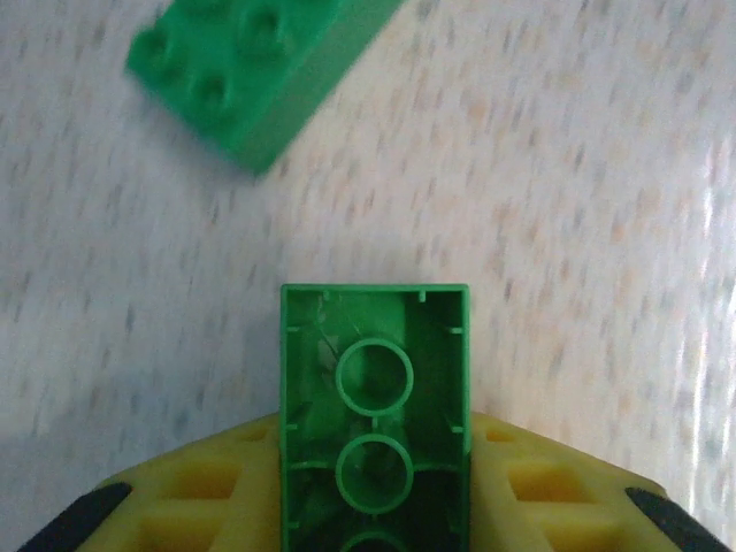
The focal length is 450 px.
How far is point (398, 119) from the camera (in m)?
0.101
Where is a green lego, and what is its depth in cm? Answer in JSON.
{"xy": [376, 414], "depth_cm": 7.5}
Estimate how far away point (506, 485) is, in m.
0.063
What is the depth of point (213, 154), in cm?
10.8
